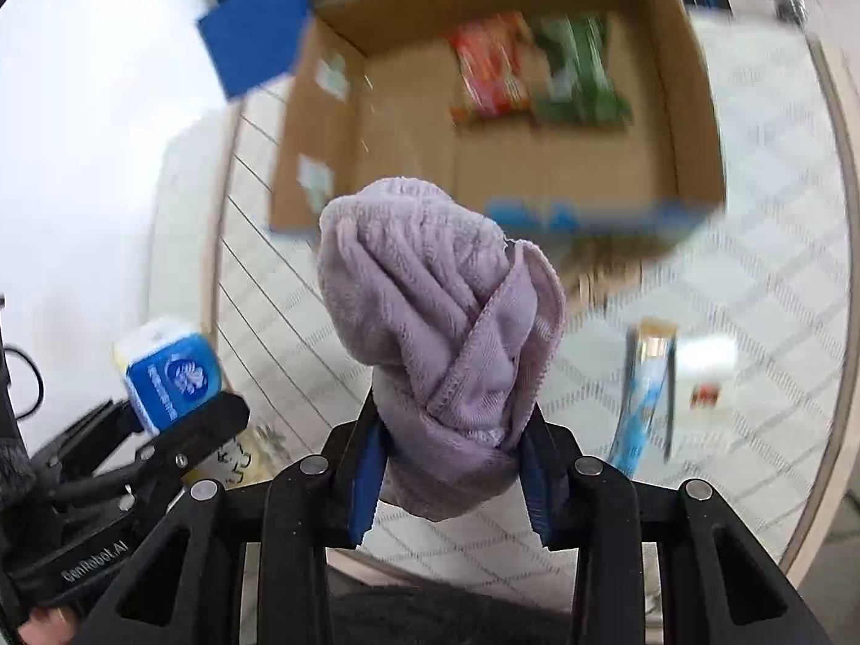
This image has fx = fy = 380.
Input: To move the view from the orange snack packet at 493,65 over to the blue stick packet at 643,396, should the camera pan left or right?
Output: right
Input: If this picture were rotated 90 degrees clockwise, which of the orange snack packet at 493,65 or the blue stick packet at 643,396 would be further left?
Output: the blue stick packet
Input: Moving your eyes upward from the bottom of the picture, which do you hit first: the blue stick packet at 643,396 or the orange snack packet at 493,65?
Output: the blue stick packet
